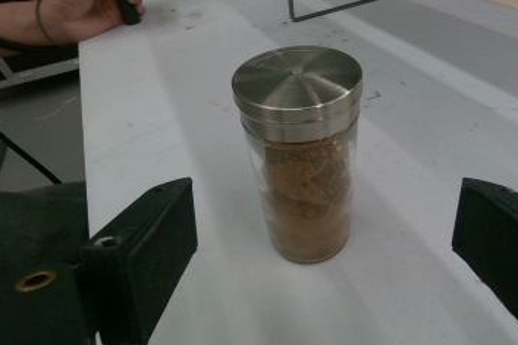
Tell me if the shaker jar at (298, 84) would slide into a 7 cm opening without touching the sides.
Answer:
Yes.
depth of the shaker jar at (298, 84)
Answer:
11.3 cm.
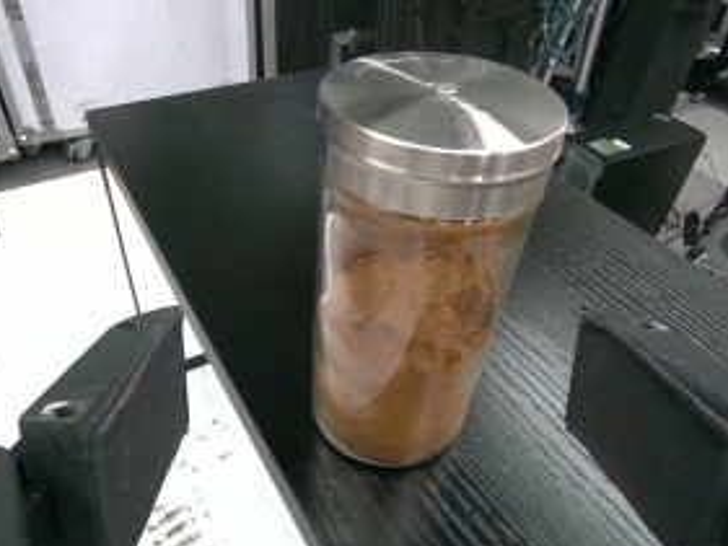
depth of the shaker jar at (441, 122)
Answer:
10.1 cm.
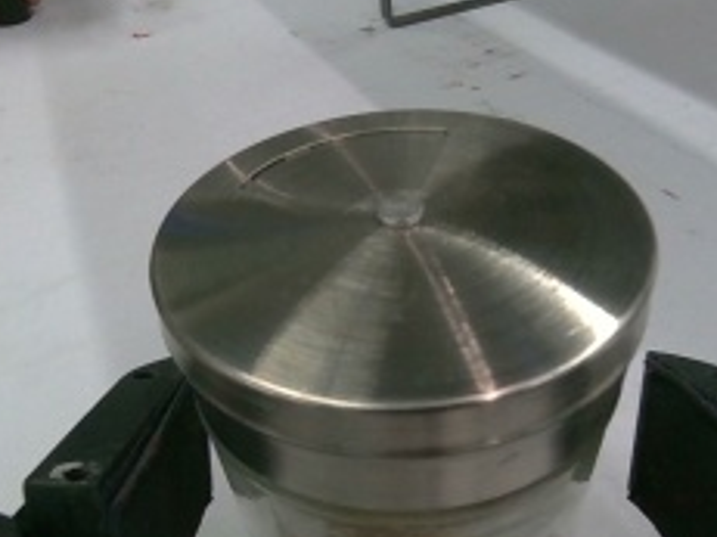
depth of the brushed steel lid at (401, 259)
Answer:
6.3 cm.
